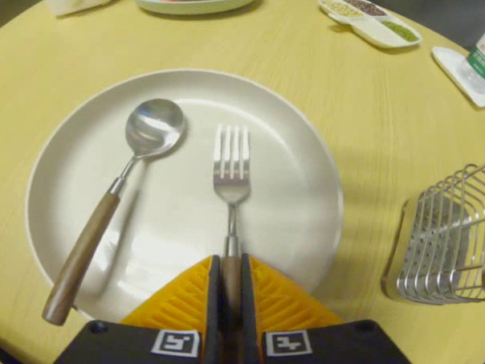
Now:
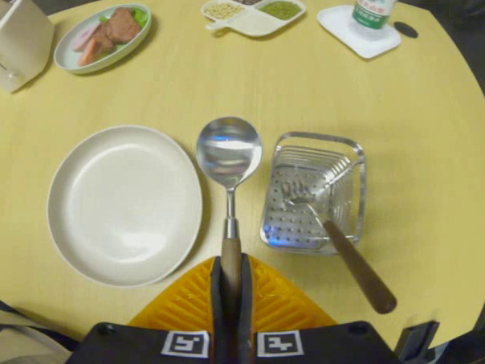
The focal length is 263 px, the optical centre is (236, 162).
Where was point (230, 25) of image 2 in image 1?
[353, 24]
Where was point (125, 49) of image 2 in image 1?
[224, 4]
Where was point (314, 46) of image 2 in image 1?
[427, 76]
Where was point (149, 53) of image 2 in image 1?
[251, 19]
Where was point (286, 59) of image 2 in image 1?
[408, 78]
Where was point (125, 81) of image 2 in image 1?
[215, 36]
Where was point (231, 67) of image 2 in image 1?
[353, 64]
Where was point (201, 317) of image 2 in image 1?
on the gripper
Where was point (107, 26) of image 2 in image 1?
out of view
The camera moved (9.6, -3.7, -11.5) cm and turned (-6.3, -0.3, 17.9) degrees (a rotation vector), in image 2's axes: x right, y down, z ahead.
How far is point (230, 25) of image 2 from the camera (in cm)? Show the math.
Match in image 1: (353, 24)
Lens distortion: too large to triangulate
Estimated depth ≈ 39.4 cm
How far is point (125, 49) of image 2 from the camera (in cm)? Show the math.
Match in image 1: (224, 4)
Lens distortion: too large to triangulate
Estimated depth ≈ 36.9 cm
